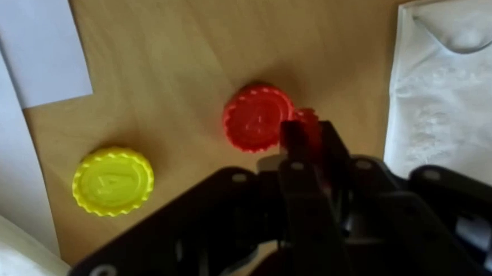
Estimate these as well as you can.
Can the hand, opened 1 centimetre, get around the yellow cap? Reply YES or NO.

NO

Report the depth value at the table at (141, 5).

about 14.3 centimetres

